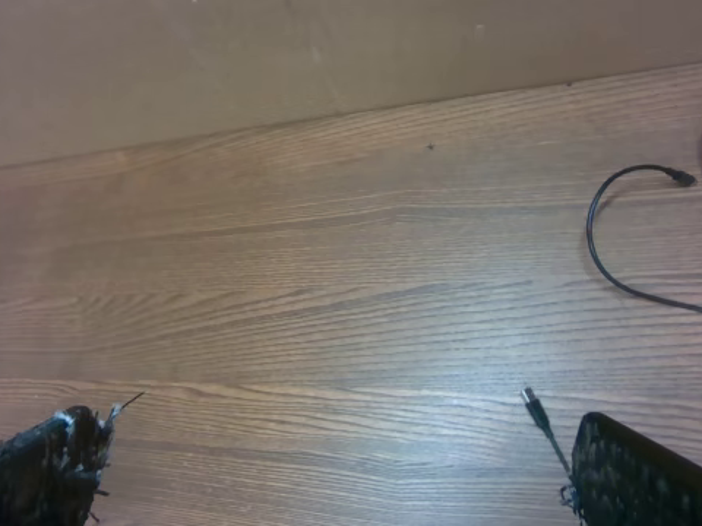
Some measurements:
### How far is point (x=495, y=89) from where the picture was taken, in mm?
Depth: 611 millimetres.

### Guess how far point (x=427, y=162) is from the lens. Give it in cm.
That's 60.9 centimetres.

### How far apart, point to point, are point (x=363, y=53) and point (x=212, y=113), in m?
Roughly 0.250 metres.

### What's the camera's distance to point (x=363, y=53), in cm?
I'd say 56.8 centimetres.

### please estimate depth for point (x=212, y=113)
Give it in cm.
Roughly 68.8 centimetres from the viewpoint.

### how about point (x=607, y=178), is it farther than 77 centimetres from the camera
Nope.

